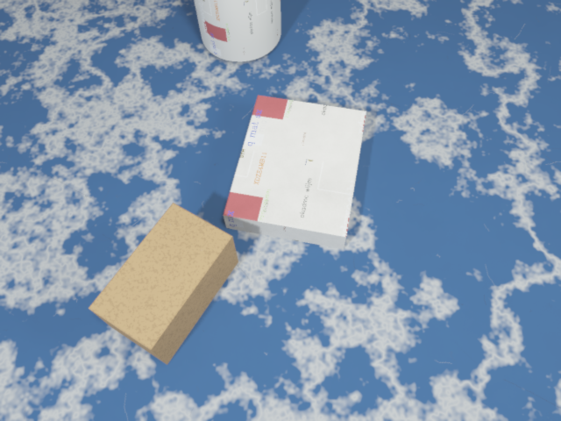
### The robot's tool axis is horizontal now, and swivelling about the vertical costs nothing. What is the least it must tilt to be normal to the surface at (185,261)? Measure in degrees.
90

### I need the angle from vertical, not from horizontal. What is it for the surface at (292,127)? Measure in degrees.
90

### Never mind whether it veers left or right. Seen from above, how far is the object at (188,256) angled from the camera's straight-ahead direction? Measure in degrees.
33

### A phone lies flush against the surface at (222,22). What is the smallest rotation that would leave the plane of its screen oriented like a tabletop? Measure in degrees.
90

